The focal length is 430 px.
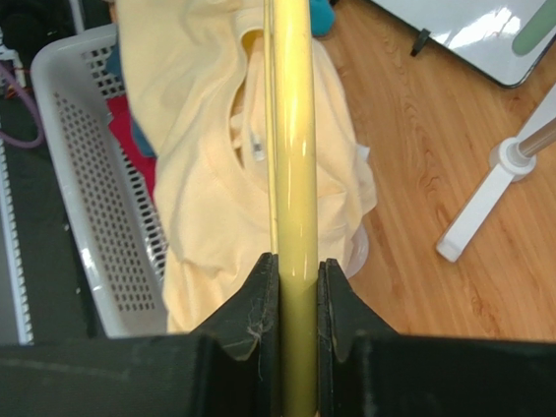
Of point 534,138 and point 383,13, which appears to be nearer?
point 534,138

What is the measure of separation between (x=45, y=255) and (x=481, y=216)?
0.537m

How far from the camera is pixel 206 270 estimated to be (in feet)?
1.163

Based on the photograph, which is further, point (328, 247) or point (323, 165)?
point (323, 165)

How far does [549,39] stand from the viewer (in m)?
0.570

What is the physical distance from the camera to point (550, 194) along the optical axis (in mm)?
583

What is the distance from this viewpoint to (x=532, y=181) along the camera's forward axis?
586mm

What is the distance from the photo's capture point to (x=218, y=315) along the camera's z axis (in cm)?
9.3

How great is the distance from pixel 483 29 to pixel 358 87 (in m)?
0.196

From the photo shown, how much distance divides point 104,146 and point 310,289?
479 mm

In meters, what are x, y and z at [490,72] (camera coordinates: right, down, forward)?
(0.310, -0.199, 0.598)

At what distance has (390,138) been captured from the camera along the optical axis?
1.922 ft

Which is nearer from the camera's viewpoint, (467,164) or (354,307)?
(354,307)

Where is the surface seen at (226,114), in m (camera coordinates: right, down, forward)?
(-0.044, -0.081, 0.373)

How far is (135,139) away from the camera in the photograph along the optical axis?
478 mm

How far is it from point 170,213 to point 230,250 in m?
0.066

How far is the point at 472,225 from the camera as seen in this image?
537 mm
